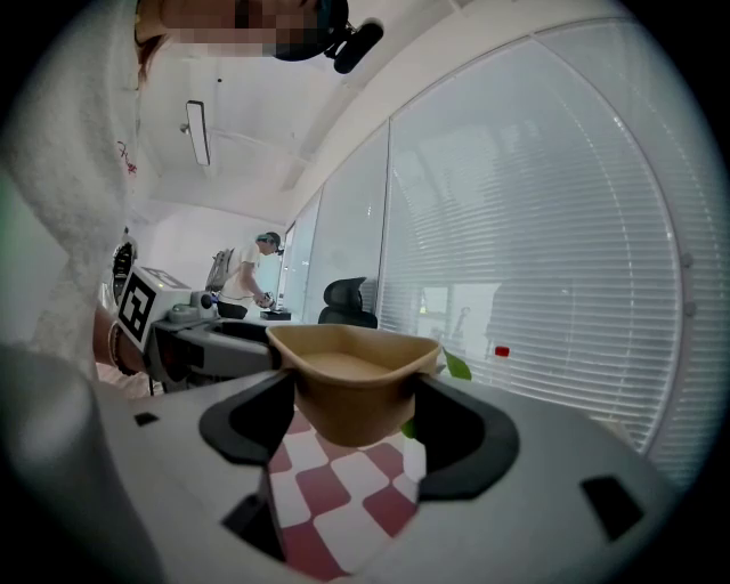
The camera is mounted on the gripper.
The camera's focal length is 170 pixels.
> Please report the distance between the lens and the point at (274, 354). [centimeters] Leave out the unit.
12.3
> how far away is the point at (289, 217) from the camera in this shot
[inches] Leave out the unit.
121.8
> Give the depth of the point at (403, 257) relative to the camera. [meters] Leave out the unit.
0.756
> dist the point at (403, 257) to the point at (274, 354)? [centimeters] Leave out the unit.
71.9
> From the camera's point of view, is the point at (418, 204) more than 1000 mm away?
no
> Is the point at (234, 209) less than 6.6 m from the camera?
yes
